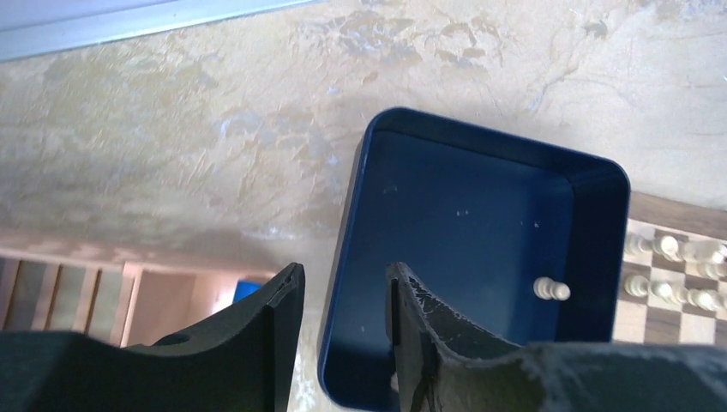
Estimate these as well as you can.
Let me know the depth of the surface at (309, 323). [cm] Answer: 26.6 cm.
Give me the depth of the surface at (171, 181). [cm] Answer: 26.0 cm.
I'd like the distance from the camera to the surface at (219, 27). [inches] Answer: 10.7 in.
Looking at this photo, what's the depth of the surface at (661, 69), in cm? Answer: 32.6 cm.
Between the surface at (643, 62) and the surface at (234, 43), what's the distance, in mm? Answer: 348 mm.
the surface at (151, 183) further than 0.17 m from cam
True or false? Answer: True.
